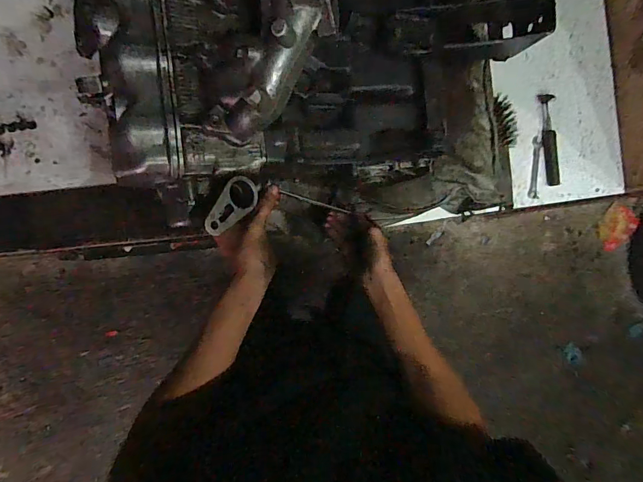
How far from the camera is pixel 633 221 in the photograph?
1.40 metres

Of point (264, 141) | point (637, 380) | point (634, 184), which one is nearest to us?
point (264, 141)

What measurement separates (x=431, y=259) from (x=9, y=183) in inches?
46.73

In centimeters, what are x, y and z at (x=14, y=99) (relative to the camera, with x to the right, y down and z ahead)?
(-49.0, -22.5, 61.4)

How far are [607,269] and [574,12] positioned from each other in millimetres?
1018

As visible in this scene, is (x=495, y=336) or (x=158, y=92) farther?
(x=495, y=336)

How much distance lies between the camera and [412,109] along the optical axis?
47.9cm

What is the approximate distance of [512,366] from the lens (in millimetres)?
1423

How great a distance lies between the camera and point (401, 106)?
478 mm

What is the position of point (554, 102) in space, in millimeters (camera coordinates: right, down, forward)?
(440, -262, 729)

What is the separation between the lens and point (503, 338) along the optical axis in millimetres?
1411

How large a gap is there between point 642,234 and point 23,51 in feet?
6.11

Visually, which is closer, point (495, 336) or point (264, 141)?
point (264, 141)

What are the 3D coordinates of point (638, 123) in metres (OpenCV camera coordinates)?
(0.592, -0.220, 0.718)

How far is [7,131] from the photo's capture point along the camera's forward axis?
608 millimetres

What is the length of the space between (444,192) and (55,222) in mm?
643

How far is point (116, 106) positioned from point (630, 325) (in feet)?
5.45

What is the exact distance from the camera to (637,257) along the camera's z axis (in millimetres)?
1451

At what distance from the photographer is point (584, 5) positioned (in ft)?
2.41

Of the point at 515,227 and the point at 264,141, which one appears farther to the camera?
the point at 515,227

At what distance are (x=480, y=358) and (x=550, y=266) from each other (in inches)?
16.40

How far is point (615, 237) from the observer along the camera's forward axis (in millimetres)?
1428

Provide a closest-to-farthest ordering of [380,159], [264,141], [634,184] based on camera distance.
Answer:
[264,141] < [380,159] < [634,184]
